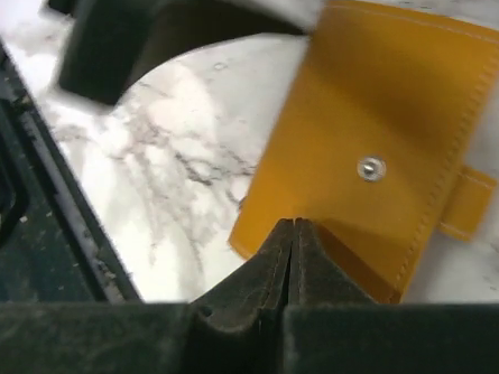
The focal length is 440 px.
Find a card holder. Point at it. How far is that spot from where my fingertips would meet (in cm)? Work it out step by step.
Where the fingertips would meet: at (295, 229), depth: about 14.9 cm
Card holder: at (391, 87), depth: about 14.3 cm
Ahead = object depth - fingertip depth = 14.3 - 14.9 = -0.6 cm
Right of the fingertips: about 3.1 cm
Down from the fingertips: about -4.7 cm
Distance = sqrt(ahead^2 + right^2 + down^2) = sqrt((-0.6)^2 + 3.1^2 + (-4.7)^2) = 5.7 cm
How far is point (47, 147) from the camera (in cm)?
29.6
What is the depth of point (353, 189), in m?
0.148
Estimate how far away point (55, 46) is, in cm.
30.3
